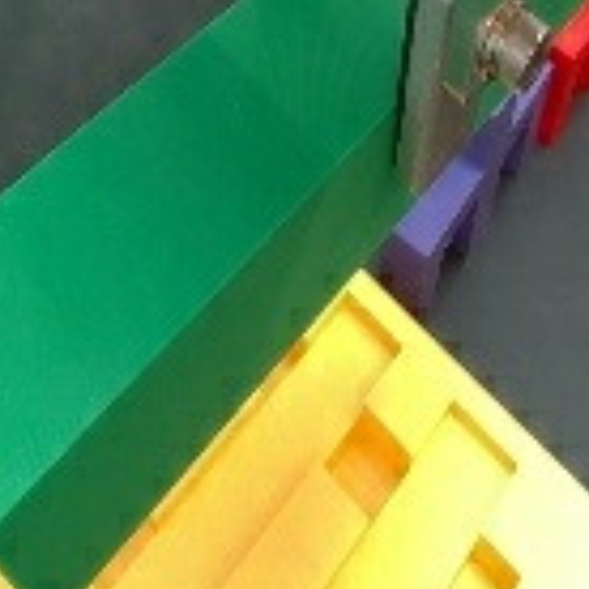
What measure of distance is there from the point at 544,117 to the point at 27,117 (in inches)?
13.98

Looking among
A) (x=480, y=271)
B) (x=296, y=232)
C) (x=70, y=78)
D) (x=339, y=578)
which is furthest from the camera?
(x=480, y=271)

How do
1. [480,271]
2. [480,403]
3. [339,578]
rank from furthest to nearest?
1. [480,271]
2. [480,403]
3. [339,578]

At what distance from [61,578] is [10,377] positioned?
0.032m

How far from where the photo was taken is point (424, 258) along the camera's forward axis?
371mm

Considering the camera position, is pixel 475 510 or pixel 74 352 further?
pixel 475 510

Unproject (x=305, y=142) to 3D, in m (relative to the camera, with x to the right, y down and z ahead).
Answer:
(0.002, -0.023, 0.131)

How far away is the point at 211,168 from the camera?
0.129 meters

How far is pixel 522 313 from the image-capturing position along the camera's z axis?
0.431m

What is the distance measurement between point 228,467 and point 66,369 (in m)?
0.239

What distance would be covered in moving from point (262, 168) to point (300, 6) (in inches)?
1.46

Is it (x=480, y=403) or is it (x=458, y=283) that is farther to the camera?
(x=458, y=283)

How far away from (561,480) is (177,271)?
0.266 metres

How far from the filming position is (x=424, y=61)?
0.395 ft

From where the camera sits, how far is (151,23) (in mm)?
443

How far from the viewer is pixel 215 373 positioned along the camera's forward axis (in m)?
0.131

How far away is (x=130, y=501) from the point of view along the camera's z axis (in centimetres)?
13.0

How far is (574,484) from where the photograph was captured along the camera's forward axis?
32.6 cm

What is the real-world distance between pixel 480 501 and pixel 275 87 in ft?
0.797

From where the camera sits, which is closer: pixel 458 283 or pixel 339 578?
pixel 339 578

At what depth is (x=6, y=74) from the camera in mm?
397

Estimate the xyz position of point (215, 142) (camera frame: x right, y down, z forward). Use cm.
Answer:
(-1.6, -2.3, 13.1)

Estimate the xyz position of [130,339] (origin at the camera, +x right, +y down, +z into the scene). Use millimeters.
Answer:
(-27, 5, 113)
